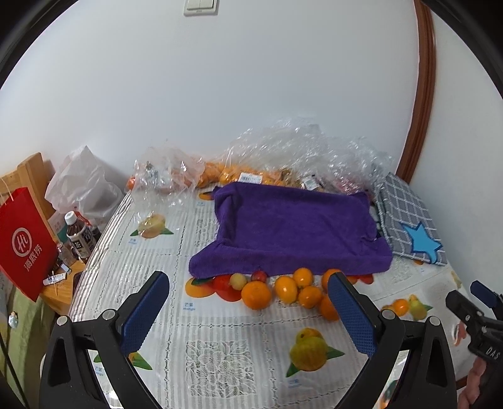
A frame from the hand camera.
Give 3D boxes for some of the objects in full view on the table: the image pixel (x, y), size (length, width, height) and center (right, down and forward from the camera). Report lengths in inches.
orange fruit: [257, 295]; [1.4, 1.3, 1.1]; [0.2, 4.9, 9.4] in
orange fruit: [310, 296]; [1.1, 1.1, 1.0]; [3.2, 5.2, 9.5] in
orange fruit: [285, 288]; [1.5, 1.0, 1.0]; [1.9, 4.8, 9.9] in
orange fruit: [303, 277]; [1.1, 1.0, 1.0]; [3.0, 4.4, 10.5] in

